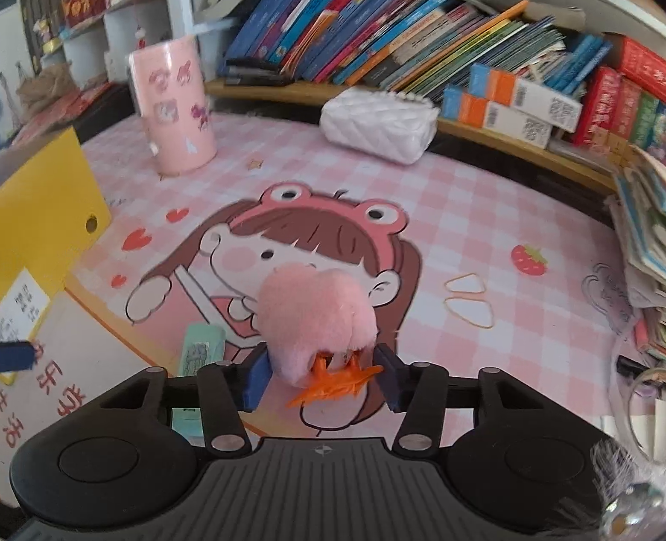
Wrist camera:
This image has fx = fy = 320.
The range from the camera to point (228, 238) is 10 inches.
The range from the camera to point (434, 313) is 8 inches.
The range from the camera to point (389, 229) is 11 inches.
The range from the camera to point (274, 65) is 18 inches.
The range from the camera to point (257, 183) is 13 inches.
